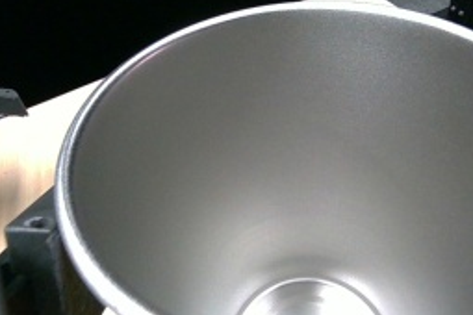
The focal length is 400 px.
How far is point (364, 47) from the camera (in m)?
0.096
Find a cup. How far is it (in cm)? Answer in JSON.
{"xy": [329, 193], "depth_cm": 11.1}
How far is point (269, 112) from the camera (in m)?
0.103
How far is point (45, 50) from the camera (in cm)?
102.7
